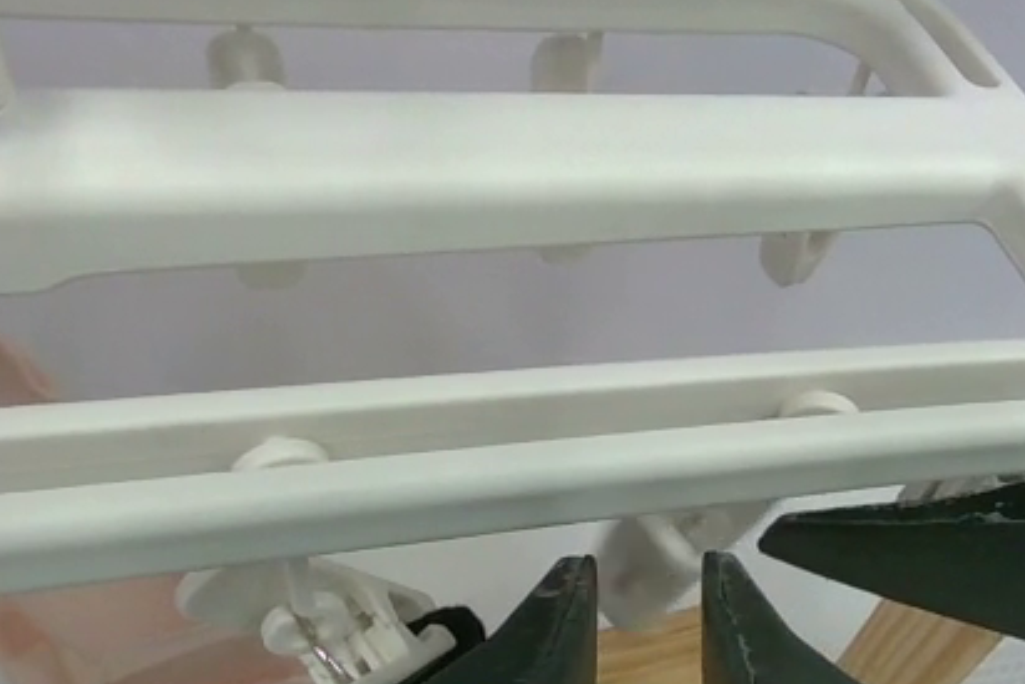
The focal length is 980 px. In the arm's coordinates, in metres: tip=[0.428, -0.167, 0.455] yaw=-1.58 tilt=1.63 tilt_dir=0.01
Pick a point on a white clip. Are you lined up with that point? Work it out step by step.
White clip: pixel (563, 65)
Where the gripper would land if lowered vertically: (645, 579)
Error right in the image ≈ -0.023 m
Error up in the image ≈ 0.100 m
Image right, in the arm's axes = (cos(yaw), sin(yaw)) = (cos(-1.58), sin(-1.58)) = (-0.009, -1.000)
Image up, in the arm's axes = (-sin(yaw), cos(yaw)) = (1.000, -0.009)
Move = error right · image right + error up · image up = -0.023 · (-0.009, -1.000) + 0.100 · (1.000, -0.009) = (0.100, 0.022) m
New position = tip + move = (0.428, -0.167) + (0.100, 0.022) = (0.528, -0.145) m
Length of the move = √(0.100² + 0.022²) = 0.102 m
Lined up (within 0.02 m)? 0.102 ≥ 0.02, so no
